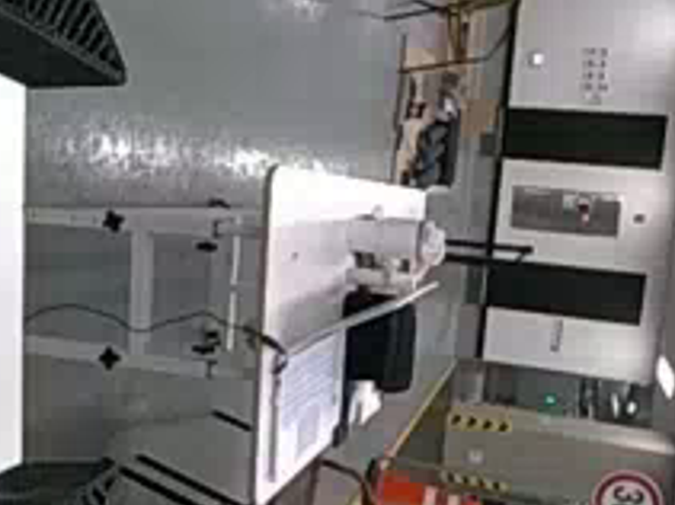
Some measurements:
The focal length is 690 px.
Operator: distance camera point (391, 123)
Reply in plain English.
Robot: It's about 4.57 metres away.
Operator: Let me know whether point (212, 4) is farther from the camera than 1 metre.
Robot: Yes
Operator: What distance is point (158, 222) from the camera at? Reply in plain English.
Robot: It's roughly 1.34 metres from the lens.
Operator: Is point (187, 445) farther from the camera than point (340, 490), or is it the other way around? Reply in plain English.
Robot: Point (340, 490), it's more distant.
Operator: distance point (75, 129) and point (158, 222)
Reply in plain English.
Robot: Roughly 0.57 metres.
Operator: Depth ordering question: point (75, 129) in front of point (196, 321) relative to the camera?
Robot: Yes
